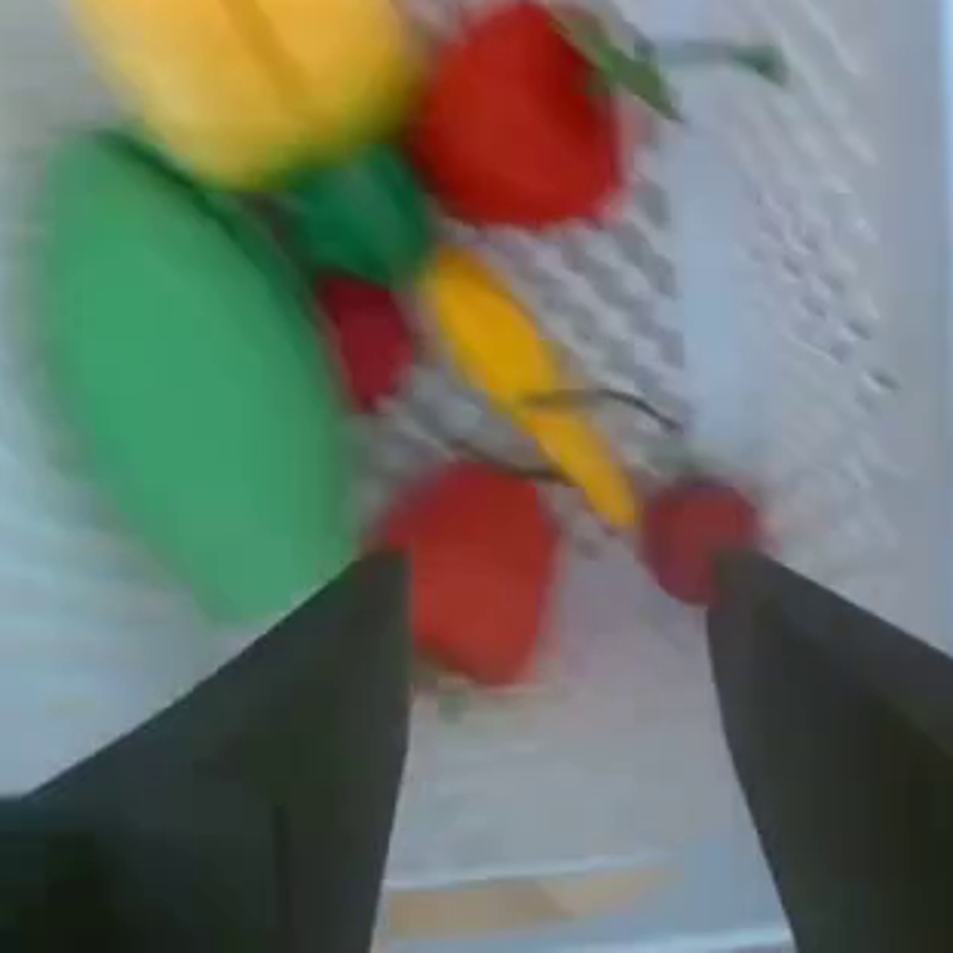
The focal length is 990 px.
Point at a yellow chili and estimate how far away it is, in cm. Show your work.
Location: (519, 375)
Edges: (503, 415), (563, 362)
Apparent span = sqrt((563 - 503)^2 + (415 - 362)^2) = 80 px
Physical span: about 1.6 cm
Distance = focal length * physical span / apparent span = 990 * 1.6 / 80 = 19.8 cm
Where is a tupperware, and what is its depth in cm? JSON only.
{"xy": [853, 216], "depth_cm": 19.8}
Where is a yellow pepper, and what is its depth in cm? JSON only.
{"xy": [237, 4], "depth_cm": 14.8}
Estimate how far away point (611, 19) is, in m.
0.189
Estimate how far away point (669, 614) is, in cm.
22.6
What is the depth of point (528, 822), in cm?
24.4
